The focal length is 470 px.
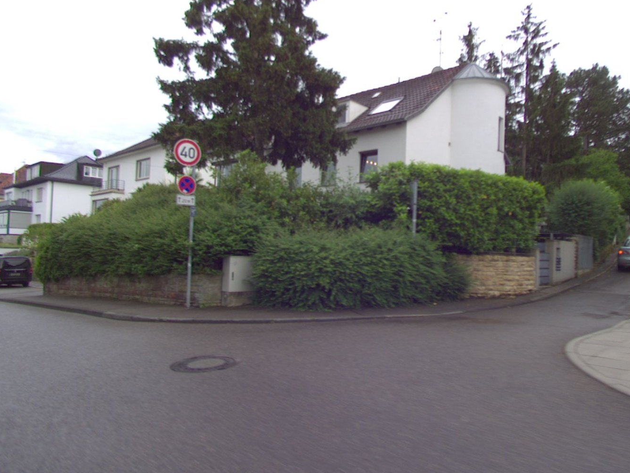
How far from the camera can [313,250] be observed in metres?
10.3

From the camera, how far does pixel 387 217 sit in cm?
1312

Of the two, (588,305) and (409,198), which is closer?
(409,198)

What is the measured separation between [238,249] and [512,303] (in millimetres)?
7533

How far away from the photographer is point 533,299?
44.6 ft

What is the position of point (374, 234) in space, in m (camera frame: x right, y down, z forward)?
(1.40, -0.05, 10.89)

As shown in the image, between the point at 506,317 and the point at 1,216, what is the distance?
67446 mm

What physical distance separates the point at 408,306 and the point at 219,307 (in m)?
4.46

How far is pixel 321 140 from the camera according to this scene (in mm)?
16031

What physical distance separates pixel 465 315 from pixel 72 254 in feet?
40.4

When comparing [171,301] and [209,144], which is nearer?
[171,301]

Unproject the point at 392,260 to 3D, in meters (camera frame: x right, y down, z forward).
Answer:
(1.76, 0.52, 10.49)

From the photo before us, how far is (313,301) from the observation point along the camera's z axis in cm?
1027

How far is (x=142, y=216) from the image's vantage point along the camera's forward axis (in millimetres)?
14755

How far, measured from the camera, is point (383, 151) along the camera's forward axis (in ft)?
65.9

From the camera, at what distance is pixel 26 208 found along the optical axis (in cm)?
6239

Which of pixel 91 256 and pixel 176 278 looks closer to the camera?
pixel 176 278

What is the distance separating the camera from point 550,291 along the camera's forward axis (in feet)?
48.4

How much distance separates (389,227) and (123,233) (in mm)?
7285

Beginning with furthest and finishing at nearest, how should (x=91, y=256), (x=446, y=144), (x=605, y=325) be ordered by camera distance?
1. (x=446, y=144)
2. (x=91, y=256)
3. (x=605, y=325)

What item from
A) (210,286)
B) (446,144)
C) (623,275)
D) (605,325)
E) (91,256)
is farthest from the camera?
(446,144)

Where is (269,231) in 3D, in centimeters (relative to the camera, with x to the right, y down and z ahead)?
(-107, -12, 1161)

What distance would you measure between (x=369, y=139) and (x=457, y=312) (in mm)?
11594
